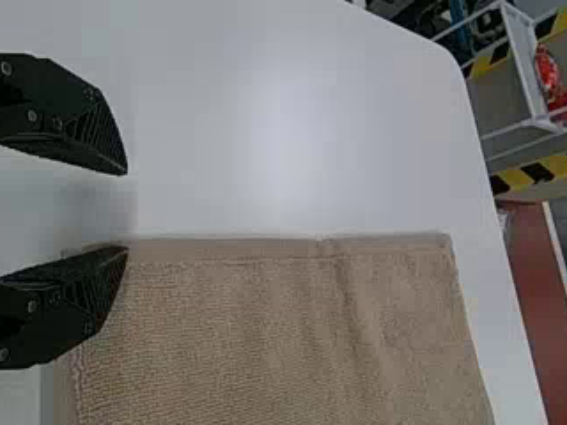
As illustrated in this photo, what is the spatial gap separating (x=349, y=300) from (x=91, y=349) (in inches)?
6.83

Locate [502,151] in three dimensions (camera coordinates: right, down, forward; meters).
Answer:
(1.068, -0.300, 1.939)

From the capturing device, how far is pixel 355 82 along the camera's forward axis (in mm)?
358

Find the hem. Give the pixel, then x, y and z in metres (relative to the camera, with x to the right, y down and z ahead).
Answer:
[238, 248], at (-0.029, 0.023, 0.241)

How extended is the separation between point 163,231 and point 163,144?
5.5 cm

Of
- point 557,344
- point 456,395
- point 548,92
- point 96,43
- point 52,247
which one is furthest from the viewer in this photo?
point 557,344

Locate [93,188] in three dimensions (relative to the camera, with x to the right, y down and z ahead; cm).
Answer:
(-10.4, -1.3, 20.3)

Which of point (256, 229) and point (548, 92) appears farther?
point (548, 92)

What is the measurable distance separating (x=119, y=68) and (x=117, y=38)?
0.02 meters

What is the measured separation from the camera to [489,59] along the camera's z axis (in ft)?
6.58

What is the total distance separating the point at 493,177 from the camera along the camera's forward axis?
2.00 m

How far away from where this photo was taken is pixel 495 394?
0.36m

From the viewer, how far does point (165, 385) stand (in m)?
0.20

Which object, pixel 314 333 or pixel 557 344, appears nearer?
pixel 314 333

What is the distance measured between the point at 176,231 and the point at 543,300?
261.0 cm

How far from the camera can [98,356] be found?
0.18 meters

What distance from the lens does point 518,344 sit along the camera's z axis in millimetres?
404

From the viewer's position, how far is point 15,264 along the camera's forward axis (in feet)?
0.58
